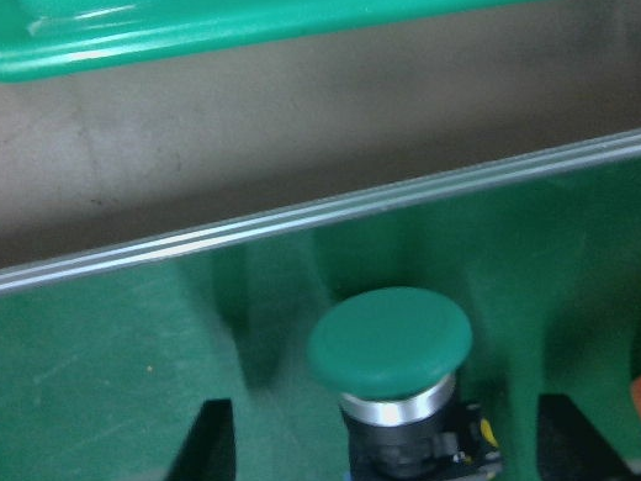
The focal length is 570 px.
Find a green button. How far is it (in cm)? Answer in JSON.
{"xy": [388, 342], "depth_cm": 14.3}
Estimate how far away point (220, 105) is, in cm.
20.9
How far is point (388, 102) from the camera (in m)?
0.21
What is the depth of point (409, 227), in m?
0.15
